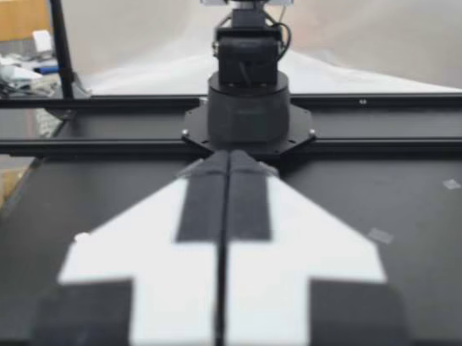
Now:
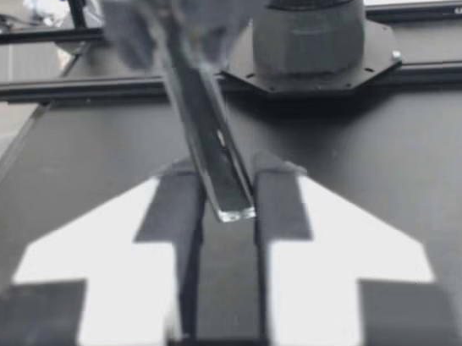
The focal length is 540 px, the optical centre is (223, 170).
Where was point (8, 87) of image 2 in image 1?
[14, 142]
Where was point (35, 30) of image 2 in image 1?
[29, 98]
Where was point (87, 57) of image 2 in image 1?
[73, 122]
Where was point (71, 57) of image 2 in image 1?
[60, 121]
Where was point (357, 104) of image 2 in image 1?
[283, 166]
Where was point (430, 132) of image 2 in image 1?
[333, 187]
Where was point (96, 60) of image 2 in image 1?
[80, 125]
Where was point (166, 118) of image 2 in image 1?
[137, 172]
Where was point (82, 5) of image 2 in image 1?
[71, 81]
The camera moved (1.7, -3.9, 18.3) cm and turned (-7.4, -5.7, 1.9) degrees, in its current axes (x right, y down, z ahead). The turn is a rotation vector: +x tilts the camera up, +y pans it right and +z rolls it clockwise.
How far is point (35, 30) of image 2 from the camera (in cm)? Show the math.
Match in image 1: (29, 98)
Lens distortion: small
With the camera's turn undone = (29, 98) rotated by (7.4, 5.7, -1.9) degrees = (80, 34)
Disparity in x = 80 - 35 = 45 px
Pixels from centre = 80 - 223 = -143 px
Depth = (focal length × move right - pixels from centre × move ahead) / disparity = (540 × 1.7 - (-143) × 18.3) / 45 = (918 - (-2616.9)) / 45 = 3534.9 / 45 = 78.6 cm
